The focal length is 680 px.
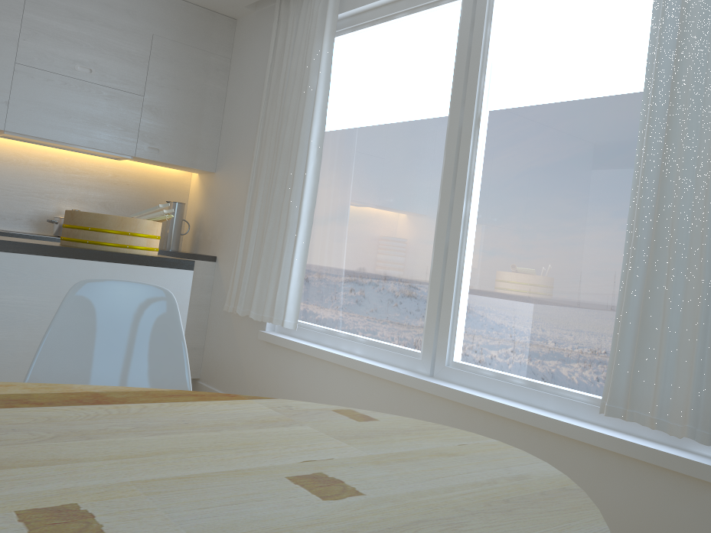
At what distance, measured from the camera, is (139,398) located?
125cm

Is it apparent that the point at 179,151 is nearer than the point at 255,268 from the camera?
No

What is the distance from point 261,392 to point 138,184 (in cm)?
189

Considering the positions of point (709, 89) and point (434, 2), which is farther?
point (434, 2)

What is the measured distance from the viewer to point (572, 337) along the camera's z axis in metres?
2.64

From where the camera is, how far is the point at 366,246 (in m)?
3.65

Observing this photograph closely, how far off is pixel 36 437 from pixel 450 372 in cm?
230

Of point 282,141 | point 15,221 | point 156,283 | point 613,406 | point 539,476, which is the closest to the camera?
point 539,476

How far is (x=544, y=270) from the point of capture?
9.06 ft

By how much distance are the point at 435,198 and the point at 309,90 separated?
1.16 meters

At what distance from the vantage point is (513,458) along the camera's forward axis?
1.15 m

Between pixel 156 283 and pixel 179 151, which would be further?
pixel 179 151

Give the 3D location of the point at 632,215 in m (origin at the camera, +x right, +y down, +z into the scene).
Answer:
(0.97, -0.18, 2.36)

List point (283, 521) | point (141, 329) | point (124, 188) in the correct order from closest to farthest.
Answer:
point (283, 521)
point (141, 329)
point (124, 188)

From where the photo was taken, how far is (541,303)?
2.76 m

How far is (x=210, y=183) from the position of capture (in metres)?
4.96

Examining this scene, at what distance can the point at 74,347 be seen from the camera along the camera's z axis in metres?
1.70

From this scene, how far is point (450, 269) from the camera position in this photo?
312 centimetres

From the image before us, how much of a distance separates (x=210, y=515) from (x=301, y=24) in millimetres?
3773

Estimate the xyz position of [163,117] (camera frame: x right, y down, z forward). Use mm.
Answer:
(-1327, -1031, 4635)

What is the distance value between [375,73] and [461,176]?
983mm

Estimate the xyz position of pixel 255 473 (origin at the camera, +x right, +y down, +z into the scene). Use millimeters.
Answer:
(-131, 271, 911)

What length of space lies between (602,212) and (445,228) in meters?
0.79
